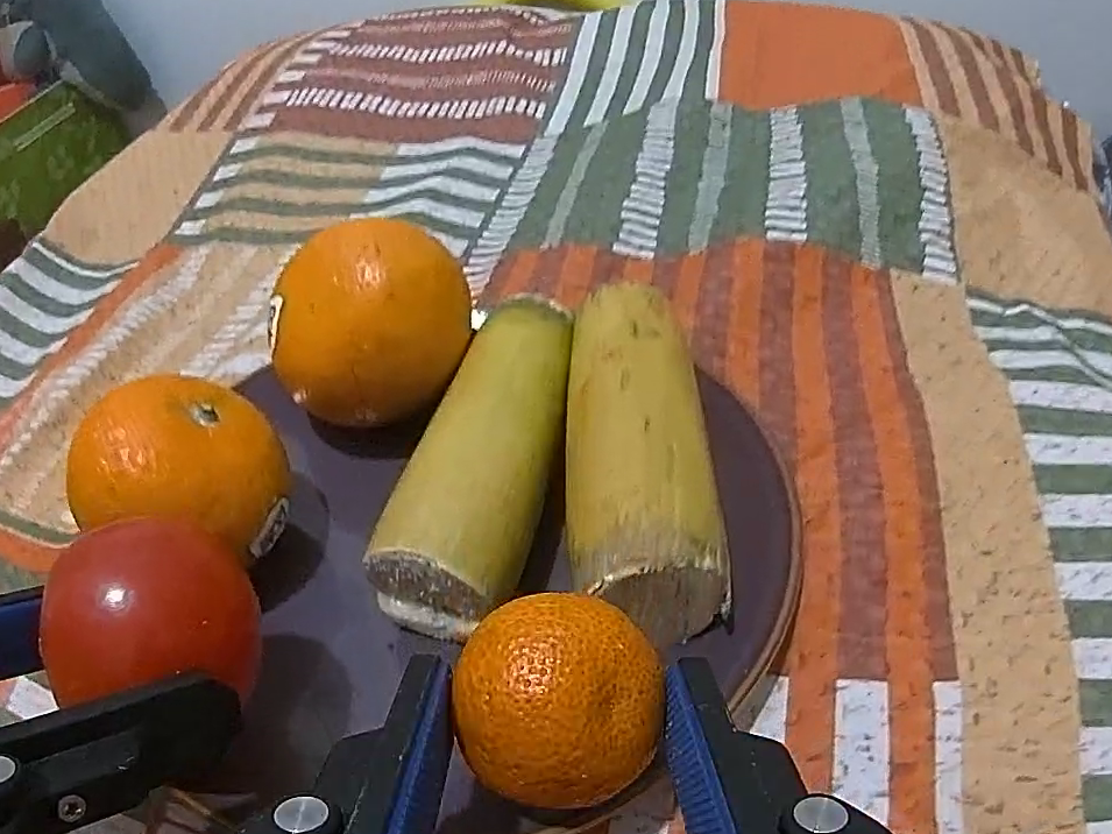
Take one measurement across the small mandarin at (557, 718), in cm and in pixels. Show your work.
Physical size ≈ 3.7 cm
Edge pixels: (555, 812), (562, 593)
Size in the image = sqrt((562 - 555)^2 + (812 - 593)^2) = 219 px
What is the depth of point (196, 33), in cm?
111.1
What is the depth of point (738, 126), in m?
0.32
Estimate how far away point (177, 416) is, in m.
0.16
